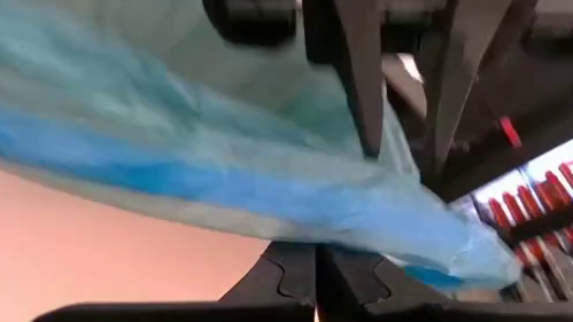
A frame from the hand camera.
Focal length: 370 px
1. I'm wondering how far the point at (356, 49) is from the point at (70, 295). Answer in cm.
32.2 cm
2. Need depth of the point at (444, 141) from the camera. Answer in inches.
5.1 in
